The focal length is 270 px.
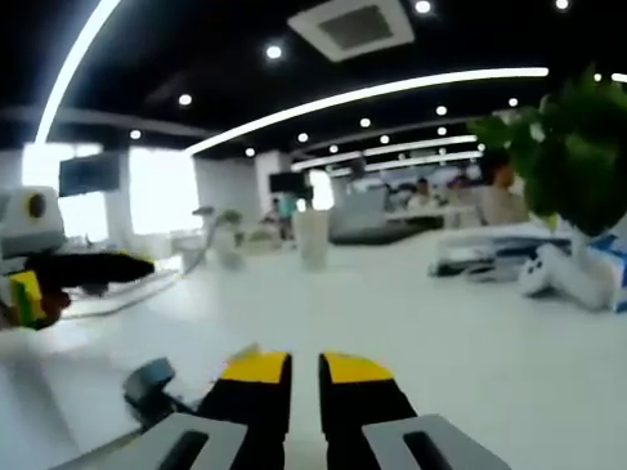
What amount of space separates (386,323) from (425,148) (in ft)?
19.134

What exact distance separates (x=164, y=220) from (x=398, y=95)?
4903 millimetres

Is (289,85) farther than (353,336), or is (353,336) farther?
(289,85)

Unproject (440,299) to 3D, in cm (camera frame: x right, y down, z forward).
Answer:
(15.8, 8.0, 30.7)

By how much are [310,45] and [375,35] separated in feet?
2.759

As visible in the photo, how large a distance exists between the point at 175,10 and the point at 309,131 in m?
4.112

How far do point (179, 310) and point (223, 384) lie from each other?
344mm

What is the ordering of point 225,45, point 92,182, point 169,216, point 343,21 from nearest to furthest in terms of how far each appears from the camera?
point 92,182
point 343,21
point 225,45
point 169,216

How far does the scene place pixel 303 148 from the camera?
5.548m

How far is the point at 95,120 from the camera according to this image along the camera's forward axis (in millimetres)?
2873

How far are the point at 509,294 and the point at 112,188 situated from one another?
242.3cm

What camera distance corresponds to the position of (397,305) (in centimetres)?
31.6

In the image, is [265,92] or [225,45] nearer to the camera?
[225,45]

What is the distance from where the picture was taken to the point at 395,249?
711 mm

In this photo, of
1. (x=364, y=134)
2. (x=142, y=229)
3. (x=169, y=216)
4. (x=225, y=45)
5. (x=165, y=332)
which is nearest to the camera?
(x=165, y=332)

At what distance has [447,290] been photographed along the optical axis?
1.101 feet

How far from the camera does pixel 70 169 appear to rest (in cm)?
153.9

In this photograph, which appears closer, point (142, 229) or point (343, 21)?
point (343, 21)

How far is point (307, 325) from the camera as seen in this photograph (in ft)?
0.960

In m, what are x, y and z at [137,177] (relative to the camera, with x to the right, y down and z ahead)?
(-3.137, -1.027, 4.073)

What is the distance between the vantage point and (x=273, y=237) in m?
1.048

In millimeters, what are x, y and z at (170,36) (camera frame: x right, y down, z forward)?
(-1464, -2071, 1999)

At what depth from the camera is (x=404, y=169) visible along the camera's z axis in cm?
538.9
